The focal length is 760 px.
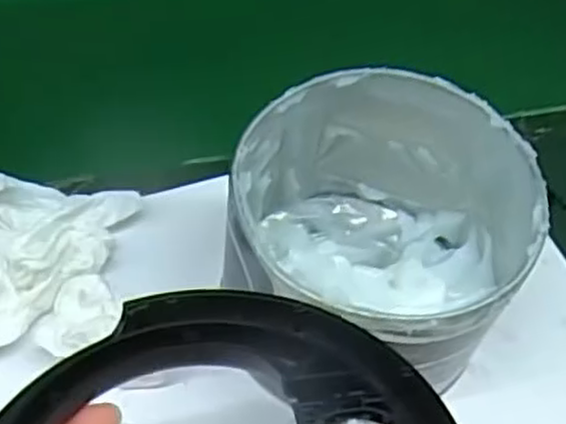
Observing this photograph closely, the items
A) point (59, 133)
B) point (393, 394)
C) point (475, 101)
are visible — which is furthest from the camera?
point (59, 133)

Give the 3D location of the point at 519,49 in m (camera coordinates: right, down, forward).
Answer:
(0.258, -0.178, 0.834)

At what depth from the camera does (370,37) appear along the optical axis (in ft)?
3.000

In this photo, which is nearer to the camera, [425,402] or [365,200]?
[425,402]

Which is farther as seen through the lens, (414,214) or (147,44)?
(147,44)

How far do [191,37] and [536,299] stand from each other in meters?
0.654

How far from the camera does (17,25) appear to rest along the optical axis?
854 mm

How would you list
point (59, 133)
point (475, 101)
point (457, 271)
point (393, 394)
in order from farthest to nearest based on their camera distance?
point (59, 133) → point (457, 271) → point (475, 101) → point (393, 394)

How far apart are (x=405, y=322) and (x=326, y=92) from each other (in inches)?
4.67

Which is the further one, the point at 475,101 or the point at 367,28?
the point at 367,28

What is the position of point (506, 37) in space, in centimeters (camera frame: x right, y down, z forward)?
(24.5, -19.2, 83.6)

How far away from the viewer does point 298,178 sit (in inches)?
15.25

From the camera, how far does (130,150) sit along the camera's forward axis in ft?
3.112

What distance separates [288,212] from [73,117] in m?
0.578

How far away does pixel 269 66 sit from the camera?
3.159ft

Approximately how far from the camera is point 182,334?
0.222m

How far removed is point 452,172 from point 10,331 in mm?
222

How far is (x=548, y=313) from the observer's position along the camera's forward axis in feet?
1.279

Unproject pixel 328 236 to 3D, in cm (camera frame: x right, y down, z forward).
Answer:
(2.4, 1.3, 40.5)

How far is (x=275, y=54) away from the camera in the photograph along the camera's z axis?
3.134 ft

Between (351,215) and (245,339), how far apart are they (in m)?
0.199

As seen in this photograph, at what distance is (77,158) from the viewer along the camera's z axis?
3.029 ft

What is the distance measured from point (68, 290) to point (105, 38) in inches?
24.11
